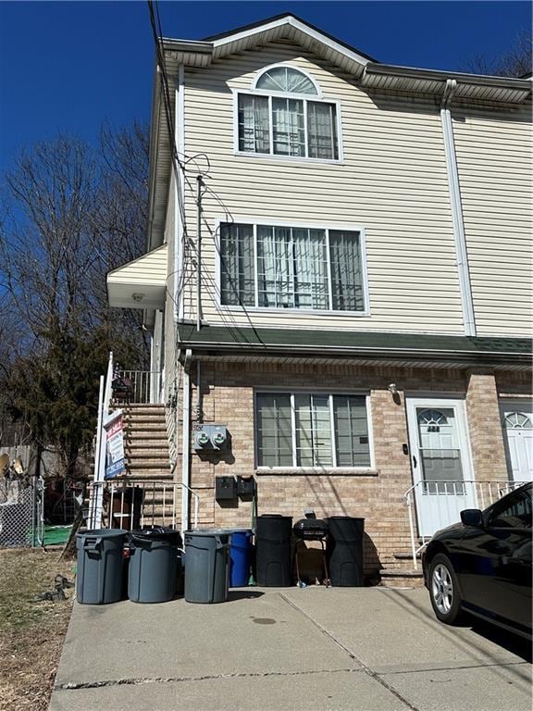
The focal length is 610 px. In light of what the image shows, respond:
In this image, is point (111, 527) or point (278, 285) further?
point (278, 285)

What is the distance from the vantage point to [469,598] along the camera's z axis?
5.65 meters

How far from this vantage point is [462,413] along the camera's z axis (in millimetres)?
10477

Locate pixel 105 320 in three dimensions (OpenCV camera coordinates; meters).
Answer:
(-7.38, -1.59, 27.70)

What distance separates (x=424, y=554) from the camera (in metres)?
6.73

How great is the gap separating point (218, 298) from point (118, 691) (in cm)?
673

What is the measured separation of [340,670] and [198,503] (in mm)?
4584

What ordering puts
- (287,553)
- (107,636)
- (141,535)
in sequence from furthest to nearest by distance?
(287,553)
(141,535)
(107,636)

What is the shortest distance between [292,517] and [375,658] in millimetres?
4177

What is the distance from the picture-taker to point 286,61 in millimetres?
11727

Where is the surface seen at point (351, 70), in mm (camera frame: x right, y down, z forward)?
(1648, -5539, 11805)

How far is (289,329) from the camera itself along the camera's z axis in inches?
401

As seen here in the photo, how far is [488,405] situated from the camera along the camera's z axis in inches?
402

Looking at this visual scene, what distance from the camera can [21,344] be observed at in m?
29.5

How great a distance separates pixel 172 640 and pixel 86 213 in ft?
90.3

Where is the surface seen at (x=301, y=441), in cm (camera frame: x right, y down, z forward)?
(56, 139, 984)

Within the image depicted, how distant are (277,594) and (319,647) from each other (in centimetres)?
244

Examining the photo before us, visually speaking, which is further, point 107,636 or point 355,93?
point 355,93

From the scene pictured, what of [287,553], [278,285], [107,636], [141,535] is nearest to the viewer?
[107,636]

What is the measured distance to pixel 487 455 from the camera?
32.9 ft

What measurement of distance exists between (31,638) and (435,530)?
637 centimetres

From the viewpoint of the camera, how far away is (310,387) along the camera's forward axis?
394 inches

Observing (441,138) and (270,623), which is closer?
(270,623)
